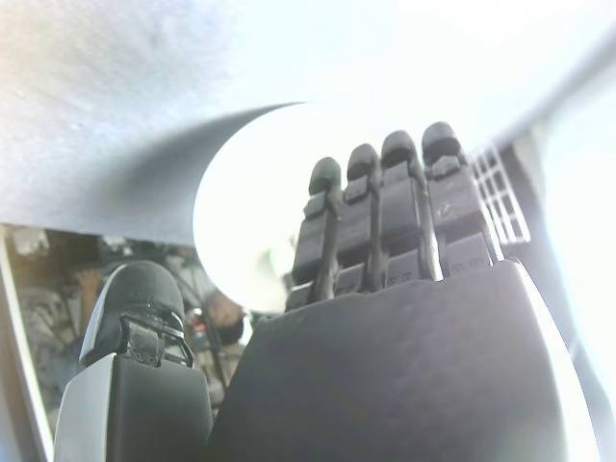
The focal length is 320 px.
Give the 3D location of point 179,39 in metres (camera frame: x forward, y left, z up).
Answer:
(0.148, 0.070, 0.097)

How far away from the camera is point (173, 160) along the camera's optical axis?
0.250m

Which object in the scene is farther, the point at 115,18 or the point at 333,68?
the point at 333,68

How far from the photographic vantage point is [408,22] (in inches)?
7.62

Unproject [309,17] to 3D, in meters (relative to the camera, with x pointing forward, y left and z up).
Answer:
(0.163, 0.010, 0.118)

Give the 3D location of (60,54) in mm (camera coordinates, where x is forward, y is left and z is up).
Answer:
(132, 115, 82)

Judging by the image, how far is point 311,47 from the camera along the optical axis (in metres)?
0.185

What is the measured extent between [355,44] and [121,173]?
19.4cm

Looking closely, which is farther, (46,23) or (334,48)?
(334,48)

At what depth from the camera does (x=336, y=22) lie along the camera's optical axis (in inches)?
6.82

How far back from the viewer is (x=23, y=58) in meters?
0.127

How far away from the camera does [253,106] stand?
22.0 cm

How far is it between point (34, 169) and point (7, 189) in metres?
0.030

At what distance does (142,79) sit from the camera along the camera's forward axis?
0.533ft

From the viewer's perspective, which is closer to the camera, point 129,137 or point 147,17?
point 147,17

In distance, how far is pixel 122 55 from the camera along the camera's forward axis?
144 millimetres

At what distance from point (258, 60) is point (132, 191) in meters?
0.172

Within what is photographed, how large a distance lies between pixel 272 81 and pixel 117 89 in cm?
8.7

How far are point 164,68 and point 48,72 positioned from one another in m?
0.049

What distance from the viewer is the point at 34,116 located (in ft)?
0.522

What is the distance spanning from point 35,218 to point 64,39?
197mm
